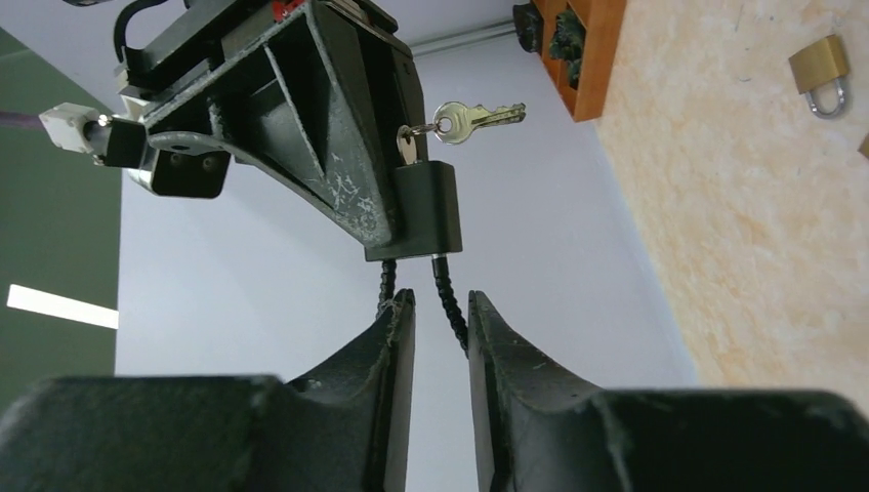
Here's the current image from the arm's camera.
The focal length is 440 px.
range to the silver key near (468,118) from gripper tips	63 millimeters.
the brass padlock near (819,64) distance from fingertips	370 millimeters.
